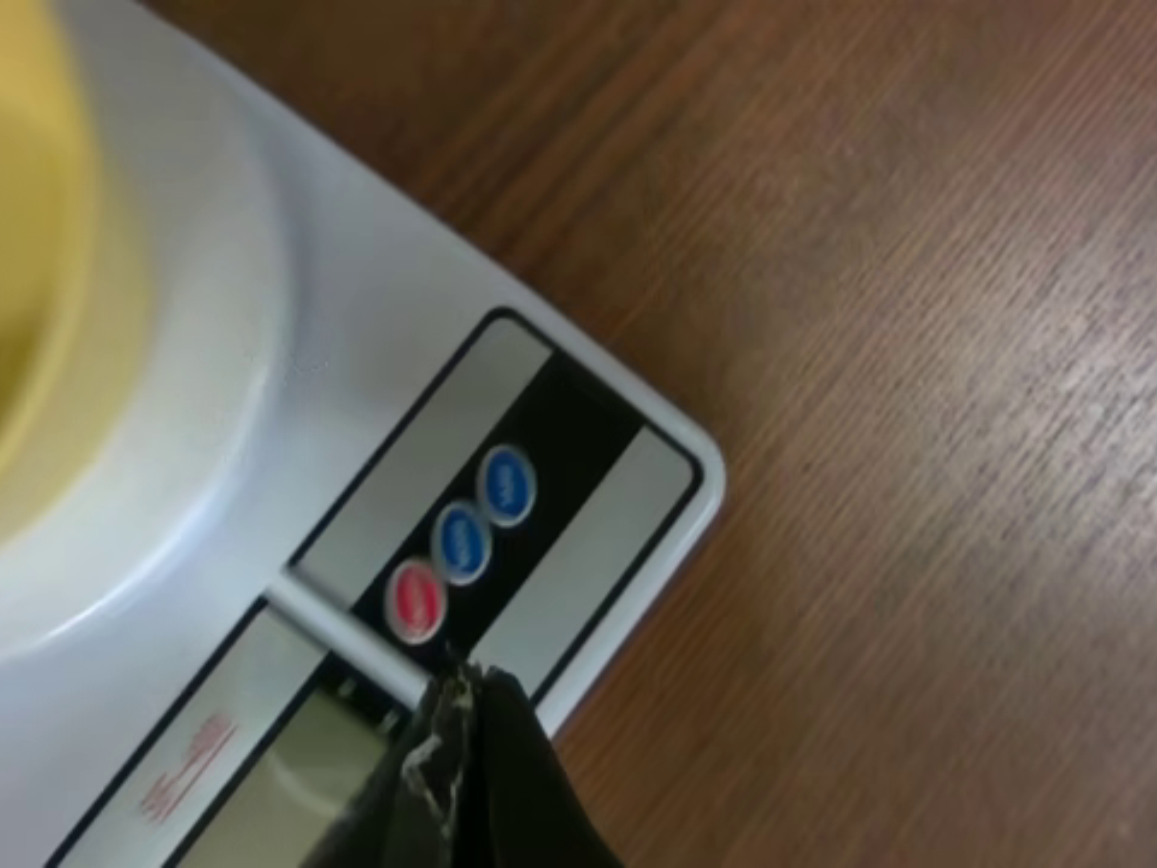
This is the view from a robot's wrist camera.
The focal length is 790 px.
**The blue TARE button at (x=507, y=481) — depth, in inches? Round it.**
6 in

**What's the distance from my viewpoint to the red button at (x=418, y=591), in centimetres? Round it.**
15 cm

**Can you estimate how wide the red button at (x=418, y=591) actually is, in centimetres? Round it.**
1 cm

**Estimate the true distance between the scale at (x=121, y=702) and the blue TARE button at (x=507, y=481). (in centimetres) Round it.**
8 cm

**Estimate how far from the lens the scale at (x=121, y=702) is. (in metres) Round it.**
0.15 m

